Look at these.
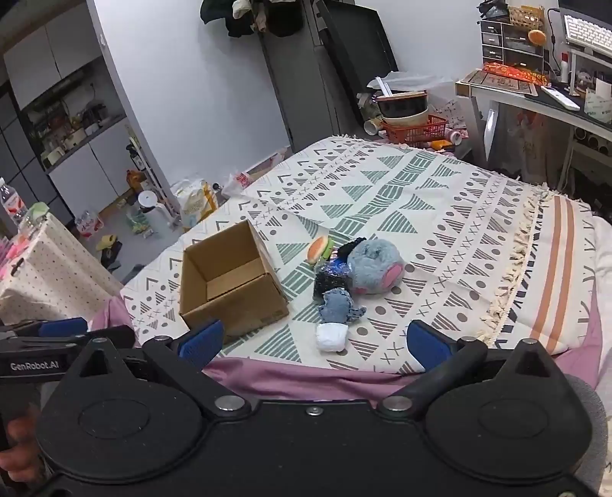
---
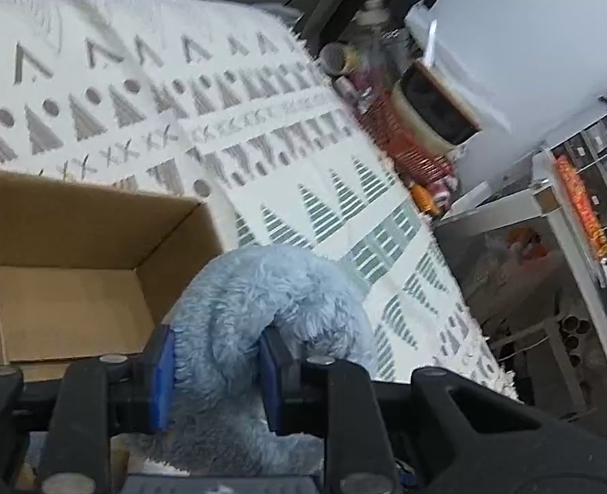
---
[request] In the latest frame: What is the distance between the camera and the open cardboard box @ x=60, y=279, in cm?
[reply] 31.9
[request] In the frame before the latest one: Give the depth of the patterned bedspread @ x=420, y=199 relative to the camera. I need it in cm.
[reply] 58.5
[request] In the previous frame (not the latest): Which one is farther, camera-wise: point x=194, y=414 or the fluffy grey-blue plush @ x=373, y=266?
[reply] fluffy grey-blue plush @ x=373, y=266
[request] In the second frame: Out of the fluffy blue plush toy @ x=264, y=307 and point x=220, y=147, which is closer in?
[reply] fluffy blue plush toy @ x=264, y=307
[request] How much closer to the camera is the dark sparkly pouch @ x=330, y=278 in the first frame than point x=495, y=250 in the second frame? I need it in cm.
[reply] 66.5
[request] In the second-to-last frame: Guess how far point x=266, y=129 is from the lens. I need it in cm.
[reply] 176.5
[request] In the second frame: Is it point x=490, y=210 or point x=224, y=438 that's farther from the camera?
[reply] point x=490, y=210
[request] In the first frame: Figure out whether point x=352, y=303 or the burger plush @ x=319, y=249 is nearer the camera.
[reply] point x=352, y=303
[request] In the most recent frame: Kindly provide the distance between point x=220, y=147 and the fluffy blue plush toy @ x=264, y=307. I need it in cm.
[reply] 40.7
